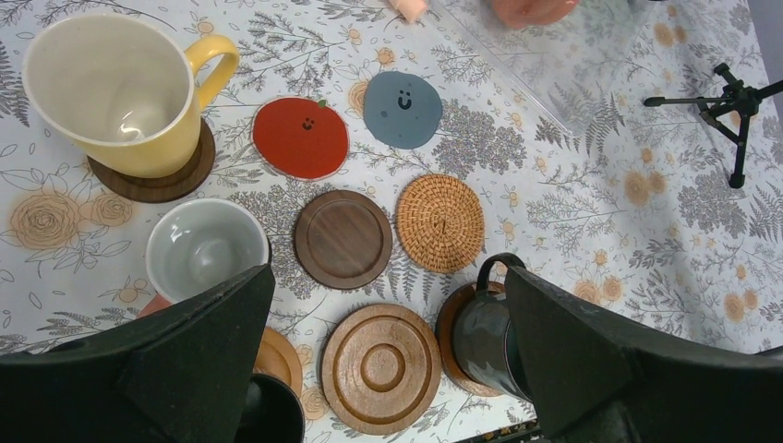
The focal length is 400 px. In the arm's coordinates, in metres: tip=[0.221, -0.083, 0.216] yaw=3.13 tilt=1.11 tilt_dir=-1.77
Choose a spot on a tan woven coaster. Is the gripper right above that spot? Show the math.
Tan woven coaster: pixel (439, 207)
Where the gripper would land: (305, 294)
Gap right in the image ~ 0.126 m
Gap up in the image ~ 0.086 m
Image right, in the arm's axes = (cos(yaw), sin(yaw)) = (cos(3.13), sin(3.13)) = (-1.000, 0.012)
Image up, in the arm's axes = (-sin(yaw), cos(yaw)) = (-0.012, -1.000)
Move = gap right * image right + gap up * image up = 0.126 * (-1.000, 0.012) + 0.086 * (-0.012, -1.000) = (-0.127, -0.084) m
Goal = tip + move = (0.221, -0.083) + (-0.127, -0.084) = (0.094, -0.167) m
Distance to move = sqrt((-0.127)**2 + (-0.084)**2) = 0.152 m
Lined up (within 0.02 m)? 0.152 >= 0.02, so no
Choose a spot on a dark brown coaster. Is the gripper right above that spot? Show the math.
Dark brown coaster: pixel (343, 228)
Where the gripper would land: (305, 294)
Gap right in the image ~ 0.030 m
Gap up in the image ~ 0.058 m
Image right, in the arm's axes = (cos(yaw), sin(yaw)) = (cos(3.13), sin(3.13)) = (-1.000, 0.012)
Image up, in the arm's axes = (-sin(yaw), cos(yaw)) = (-0.012, -1.000)
Move = gap right * image right + gap up * image up = 0.030 * (-1.000, 0.012) + 0.058 * (-0.012, -1.000) = (-0.031, -0.058) m
Goal = tip + move = (0.221, -0.083) + (-0.031, -0.058) = (0.190, -0.141) m
Distance to move = sqrt((-0.031)**2 + (-0.058)**2) = 0.066 m
Lined up (within 0.02 m)? 0.066 >= 0.02, so no
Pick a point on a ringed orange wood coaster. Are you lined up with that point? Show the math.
Ringed orange wood coaster: pixel (381, 359)
Where the gripper would land: (305, 294)
Gap right in the image ~ 0.068 m
Gap up in the image ~ -0.056 m
Image right, in the arm's axes = (cos(yaw), sin(yaw)) = (cos(3.13), sin(3.13)) = (-1.000, 0.012)
Image up, in the arm's axes = (-sin(yaw), cos(yaw)) = (-0.012, -1.000)
Move = gap right * image right + gap up * image up = 0.068 * (-1.000, 0.012) + (-0.056) * (-0.012, -1.000) = (-0.067, 0.057) m
Goal = tip + move = (0.221, -0.083) + (-0.067, 0.057) = (0.154, -0.026) m
Distance to move = sqrt((-0.067)**2 + 0.057**2) = 0.088 m
Lined up (within 0.02 m)? 0.088 >= 0.02, so no
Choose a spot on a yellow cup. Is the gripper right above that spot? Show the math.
Yellow cup: pixel (110, 73)
Where the gripper would land: (305, 294)
Gap right in the image ~ -0.146 m
Gap up in the image ~ 0.141 m
Image right, in the arm's axes = (cos(yaw), sin(yaw)) = (cos(3.13), sin(3.13)) = (-1.000, 0.012)
Image up, in the arm's axes = (-sin(yaw), cos(yaw)) = (-0.012, -1.000)
Move = gap right * image right + gap up * image up = -0.146 * (-1.000, 0.012) + 0.141 * (-0.012, -1.000) = (0.144, -0.143) m
Goal = tip + move = (0.221, -0.083) + (0.144, -0.143) = (0.365, -0.226) m
Distance to move = sqrt(0.144**2 + (-0.143)**2) = 0.203 m
Lined up (within 0.02 m)? 0.203 >= 0.02, so no
